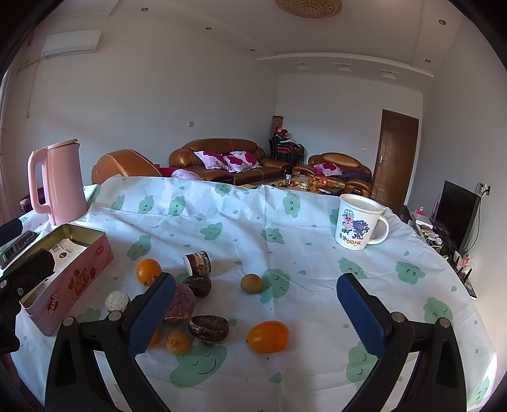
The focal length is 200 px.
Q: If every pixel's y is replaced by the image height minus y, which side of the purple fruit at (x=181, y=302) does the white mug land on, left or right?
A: right
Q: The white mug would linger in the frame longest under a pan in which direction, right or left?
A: right
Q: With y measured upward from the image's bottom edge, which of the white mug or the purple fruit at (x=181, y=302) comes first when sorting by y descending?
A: the white mug
